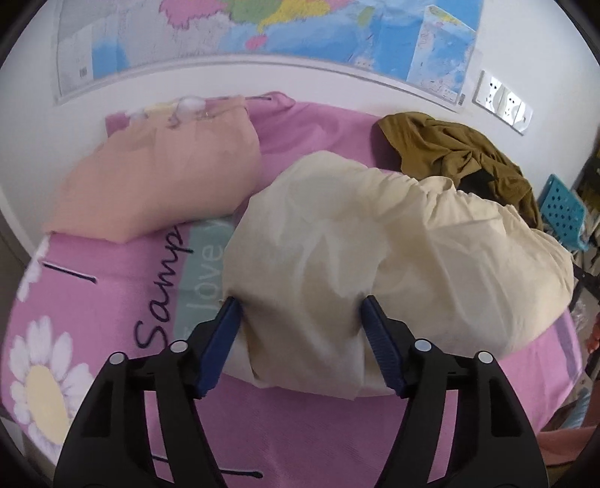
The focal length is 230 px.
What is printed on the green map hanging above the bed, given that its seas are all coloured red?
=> The map's seas are blue rather than red, and it shows land areas in colours such as pink, green and yellow.
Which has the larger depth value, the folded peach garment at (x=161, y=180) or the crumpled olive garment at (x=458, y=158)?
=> The crumpled olive garment.
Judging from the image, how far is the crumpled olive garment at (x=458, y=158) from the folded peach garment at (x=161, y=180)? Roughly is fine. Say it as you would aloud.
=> Forty-four centimetres.
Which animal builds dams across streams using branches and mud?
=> Beavers build dams across streams using branches and mud.
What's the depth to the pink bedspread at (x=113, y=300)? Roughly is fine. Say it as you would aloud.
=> Sixteen centimetres.
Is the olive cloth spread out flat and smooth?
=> No, the olive cloth is bunched up and crumpled.
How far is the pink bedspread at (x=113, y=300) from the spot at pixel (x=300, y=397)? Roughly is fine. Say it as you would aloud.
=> Eighteen centimetres.
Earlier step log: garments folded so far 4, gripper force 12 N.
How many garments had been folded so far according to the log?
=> The log says 4 garments had been folded so far.
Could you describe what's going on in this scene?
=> A gripper with two dark jaws is reaching over a pink bedspread decorated with white daisies and lettering. A large cream cloth lies in front of it, with a peach cloth and a crumpled olive one nearby. A colourful map and a white outlet or switch panel are on the wall behind.
